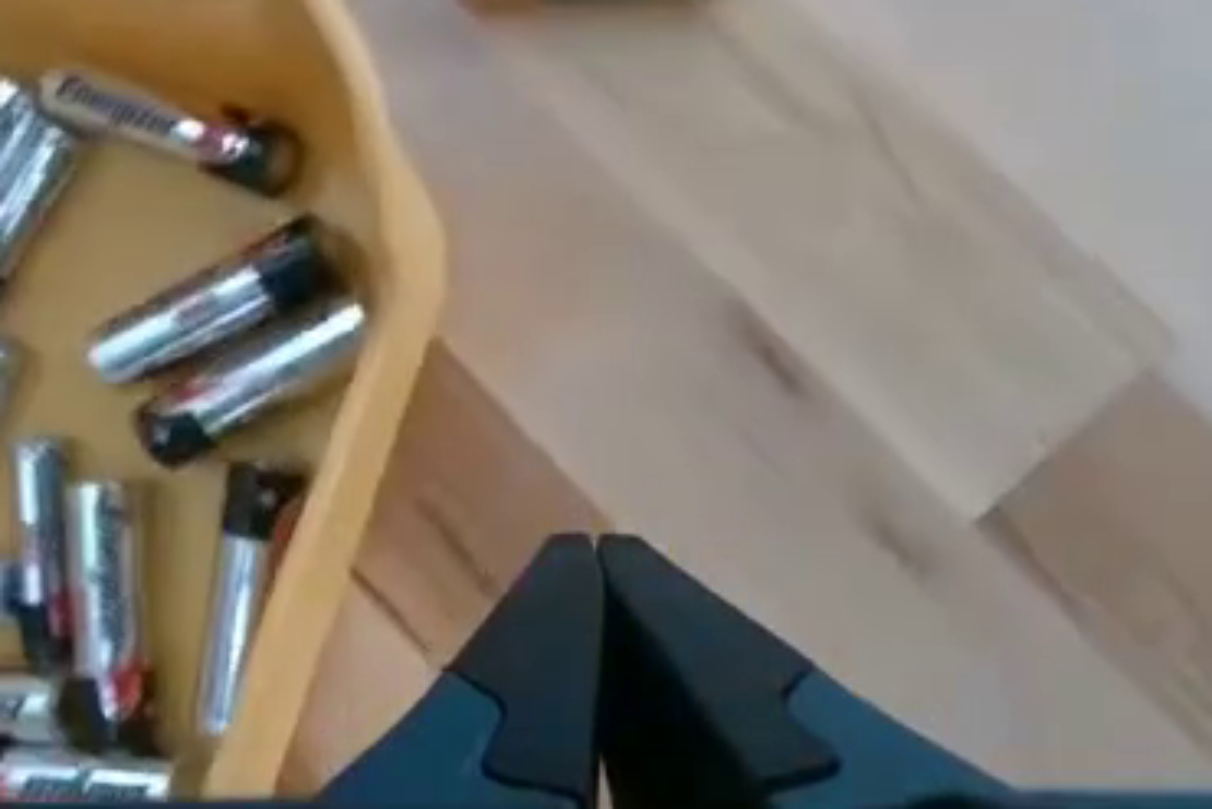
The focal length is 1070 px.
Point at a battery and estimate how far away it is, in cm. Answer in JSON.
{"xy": [276, 270], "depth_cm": 19.4}
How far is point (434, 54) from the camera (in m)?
0.200
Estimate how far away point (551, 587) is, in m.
0.090
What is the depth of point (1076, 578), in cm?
17.4
